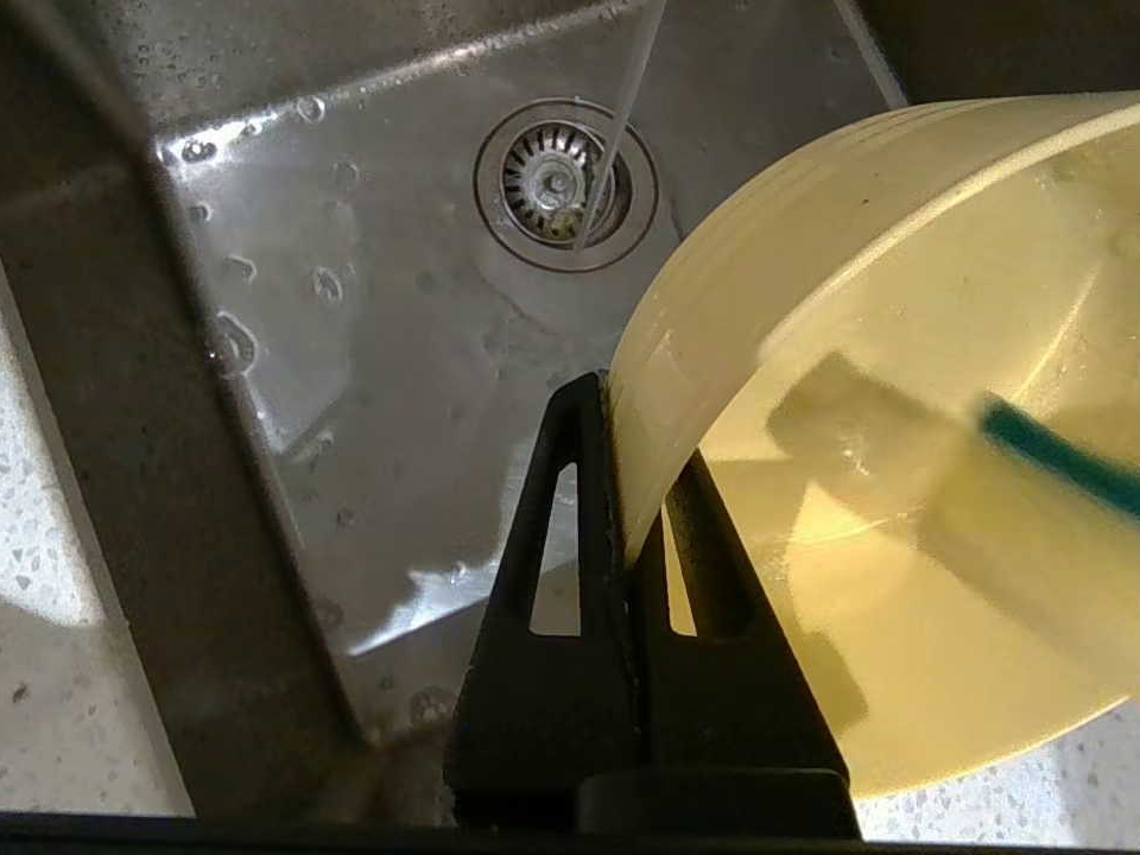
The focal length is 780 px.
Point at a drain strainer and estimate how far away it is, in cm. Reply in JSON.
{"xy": [545, 146], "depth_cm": 50.9}
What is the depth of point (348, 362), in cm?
47.4
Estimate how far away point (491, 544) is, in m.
0.459
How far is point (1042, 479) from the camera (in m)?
0.156
